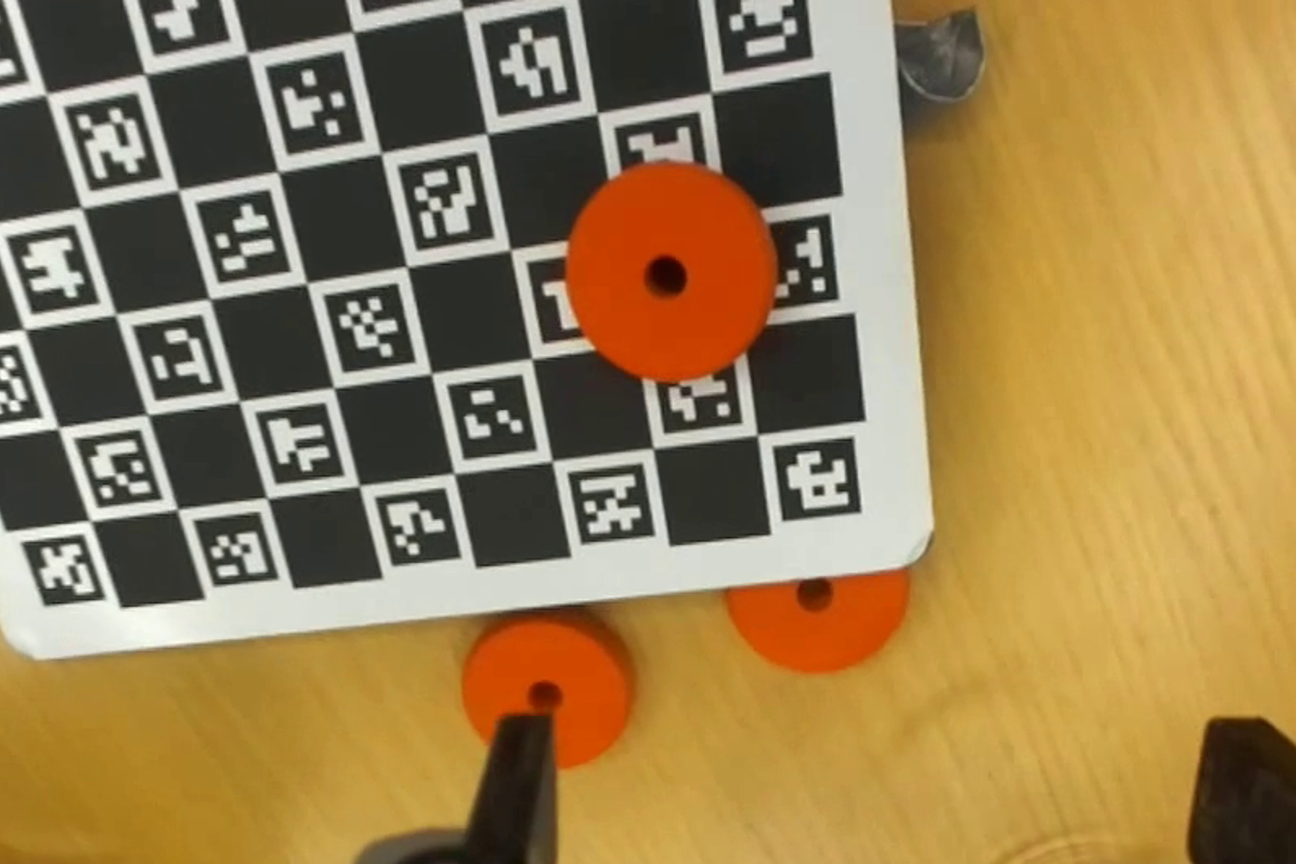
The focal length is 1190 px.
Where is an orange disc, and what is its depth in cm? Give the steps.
Pixel: (674, 262)
Endpoints: (652, 377), (691, 164)
Size in the image = √((691 − 652)² + (377 − 164)²) = 217 px
Real size ≈ 3.6 cm
Distance from the camera = focal length × real size ÷ size in the image = 1190 × 3.6 ÷ 217 = 19.7 cm
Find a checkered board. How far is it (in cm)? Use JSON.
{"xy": [212, 205], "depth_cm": 22.3}
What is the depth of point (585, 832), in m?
0.28
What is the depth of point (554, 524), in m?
0.24
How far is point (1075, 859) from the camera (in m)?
0.28
